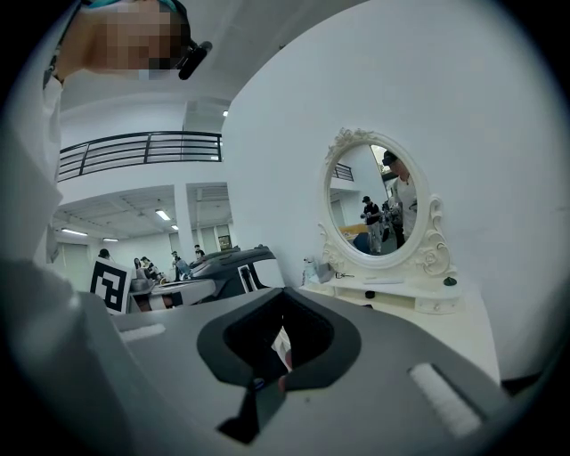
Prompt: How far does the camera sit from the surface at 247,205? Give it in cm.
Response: roughly 172 cm

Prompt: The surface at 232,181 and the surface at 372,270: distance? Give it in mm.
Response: roughly 2188 mm

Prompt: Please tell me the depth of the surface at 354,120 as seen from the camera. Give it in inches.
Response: roughly 21 in

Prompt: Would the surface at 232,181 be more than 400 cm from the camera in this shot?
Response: no

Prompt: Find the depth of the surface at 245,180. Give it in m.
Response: roughly 1.66 m

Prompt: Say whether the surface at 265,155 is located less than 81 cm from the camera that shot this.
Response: no

